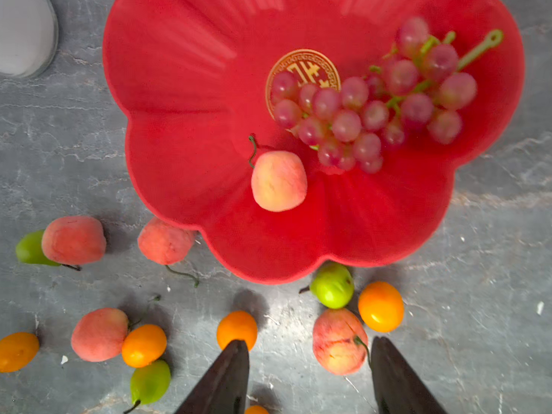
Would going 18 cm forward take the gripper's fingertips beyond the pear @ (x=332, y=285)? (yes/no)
Yes.
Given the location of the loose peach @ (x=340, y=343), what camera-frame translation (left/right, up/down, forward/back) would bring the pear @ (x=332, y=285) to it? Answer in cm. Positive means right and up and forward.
(+0.5, -3.7, -0.4)
